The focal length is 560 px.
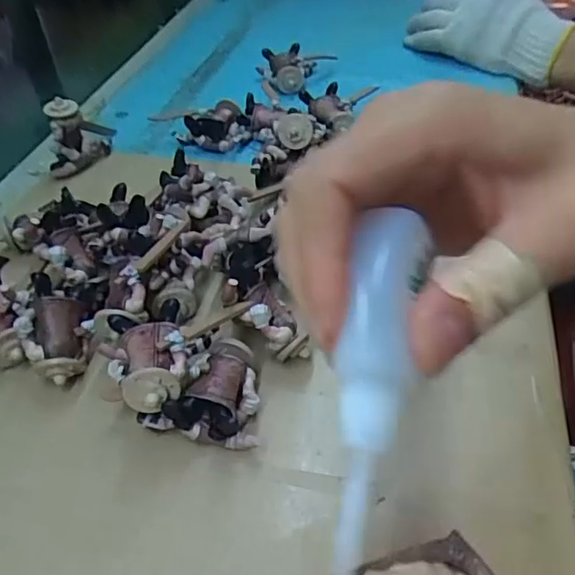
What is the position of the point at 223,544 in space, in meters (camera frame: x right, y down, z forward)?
(-0.029, 0.116, 0.253)

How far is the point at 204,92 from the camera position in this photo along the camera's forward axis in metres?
0.59

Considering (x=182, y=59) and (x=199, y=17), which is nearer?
(x=182, y=59)

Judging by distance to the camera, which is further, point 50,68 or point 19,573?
point 50,68

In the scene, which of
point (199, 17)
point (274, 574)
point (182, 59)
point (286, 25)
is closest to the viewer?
point (274, 574)

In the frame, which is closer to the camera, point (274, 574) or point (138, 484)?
point (274, 574)

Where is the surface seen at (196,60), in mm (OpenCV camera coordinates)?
(-104, -260, 646)

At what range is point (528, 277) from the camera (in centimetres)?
14.6

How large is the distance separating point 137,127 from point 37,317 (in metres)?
0.28

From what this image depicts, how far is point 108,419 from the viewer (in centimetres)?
30.7

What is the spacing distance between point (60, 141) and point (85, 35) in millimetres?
1064

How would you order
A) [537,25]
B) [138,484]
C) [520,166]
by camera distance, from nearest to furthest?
[520,166]
[138,484]
[537,25]

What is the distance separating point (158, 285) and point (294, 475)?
0.444 feet

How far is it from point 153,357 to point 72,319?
2.87 inches

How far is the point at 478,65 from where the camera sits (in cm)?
59.5

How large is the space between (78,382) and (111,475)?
0.07 m

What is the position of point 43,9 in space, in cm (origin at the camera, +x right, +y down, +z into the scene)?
(-56.3, -64.3, 130.2)

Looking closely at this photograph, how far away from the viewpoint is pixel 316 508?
260 millimetres

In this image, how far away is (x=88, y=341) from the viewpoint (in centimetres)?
33.2

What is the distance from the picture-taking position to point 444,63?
0.60 metres

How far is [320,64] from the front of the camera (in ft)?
1.96

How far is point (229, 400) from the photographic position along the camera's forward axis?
0.934ft

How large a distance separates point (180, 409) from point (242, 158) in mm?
280
